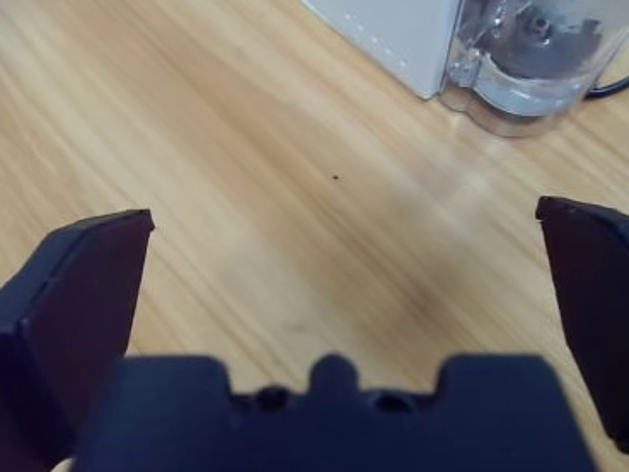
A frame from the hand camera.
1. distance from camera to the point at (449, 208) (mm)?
About 288mm from the camera.
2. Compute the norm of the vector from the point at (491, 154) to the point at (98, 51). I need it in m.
Best guess: 0.267m.
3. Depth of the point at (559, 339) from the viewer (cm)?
It's about 26.0cm away.
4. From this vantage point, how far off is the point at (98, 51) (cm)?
Estimated at 34.7cm.
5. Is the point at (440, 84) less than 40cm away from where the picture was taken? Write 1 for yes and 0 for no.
1
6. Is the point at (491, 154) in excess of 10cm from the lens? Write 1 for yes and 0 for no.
1
